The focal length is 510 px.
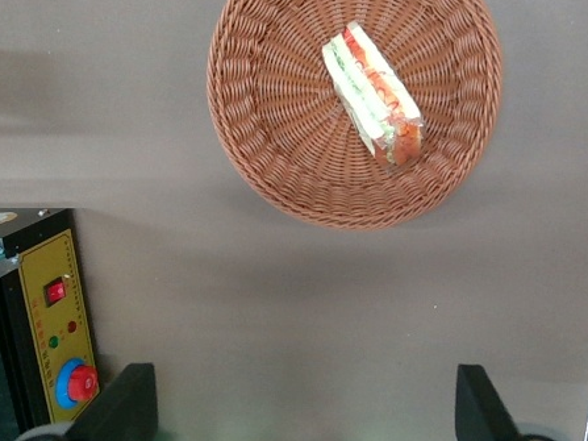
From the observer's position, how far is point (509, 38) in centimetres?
50.5

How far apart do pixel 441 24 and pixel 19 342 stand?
54.9 cm

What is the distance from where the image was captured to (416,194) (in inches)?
20.75

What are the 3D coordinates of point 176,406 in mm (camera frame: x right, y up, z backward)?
(-156, -250, -712)

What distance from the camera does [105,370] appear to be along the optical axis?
2.343 feet

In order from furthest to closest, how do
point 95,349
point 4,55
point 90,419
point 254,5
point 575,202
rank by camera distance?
1. point 95,349
2. point 4,55
3. point 575,202
4. point 254,5
5. point 90,419

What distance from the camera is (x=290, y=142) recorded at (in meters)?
0.567

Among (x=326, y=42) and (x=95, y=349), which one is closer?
(x=326, y=42)

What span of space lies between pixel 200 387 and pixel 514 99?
53.2cm

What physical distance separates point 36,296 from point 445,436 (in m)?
0.520

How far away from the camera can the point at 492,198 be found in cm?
55.5

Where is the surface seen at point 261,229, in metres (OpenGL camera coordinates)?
(-0.038, -0.011, -0.616)

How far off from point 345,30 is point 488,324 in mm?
378

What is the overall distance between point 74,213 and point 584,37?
61.5cm

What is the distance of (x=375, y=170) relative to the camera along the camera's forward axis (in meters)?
0.558

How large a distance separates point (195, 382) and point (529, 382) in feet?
1.412

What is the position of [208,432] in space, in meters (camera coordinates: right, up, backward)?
(-0.115, -0.288, -0.716)

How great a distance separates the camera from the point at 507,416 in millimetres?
115

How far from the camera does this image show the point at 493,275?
58.1 cm

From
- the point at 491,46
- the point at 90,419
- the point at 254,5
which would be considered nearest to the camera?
the point at 90,419

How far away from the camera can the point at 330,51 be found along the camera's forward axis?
50.7 centimetres

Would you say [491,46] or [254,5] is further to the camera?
[254,5]

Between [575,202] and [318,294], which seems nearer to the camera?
[575,202]
